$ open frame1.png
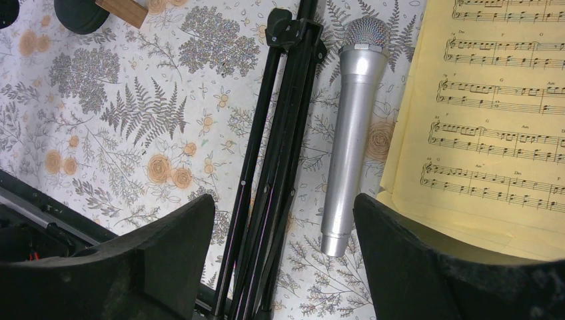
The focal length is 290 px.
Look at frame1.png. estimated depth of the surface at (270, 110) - 13.4 inches
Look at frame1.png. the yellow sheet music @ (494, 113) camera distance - 10.5 inches
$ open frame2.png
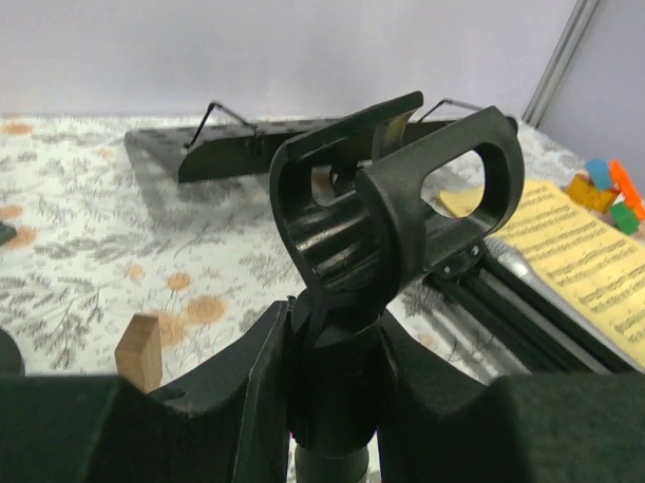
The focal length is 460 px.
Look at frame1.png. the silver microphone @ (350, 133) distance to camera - 10.9 inches
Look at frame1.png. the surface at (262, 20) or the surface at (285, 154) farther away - the surface at (262, 20)
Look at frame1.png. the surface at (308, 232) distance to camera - 12.6 inches
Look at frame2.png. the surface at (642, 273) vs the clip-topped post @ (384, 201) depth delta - 16.9 inches
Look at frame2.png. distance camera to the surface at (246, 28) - 23.2 inches
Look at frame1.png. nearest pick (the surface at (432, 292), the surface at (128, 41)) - the surface at (432, 292)
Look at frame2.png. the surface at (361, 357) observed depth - 4.0 inches
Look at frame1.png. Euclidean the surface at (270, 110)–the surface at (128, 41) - 10.0 inches
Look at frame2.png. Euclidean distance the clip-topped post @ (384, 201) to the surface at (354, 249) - 1.0 inches
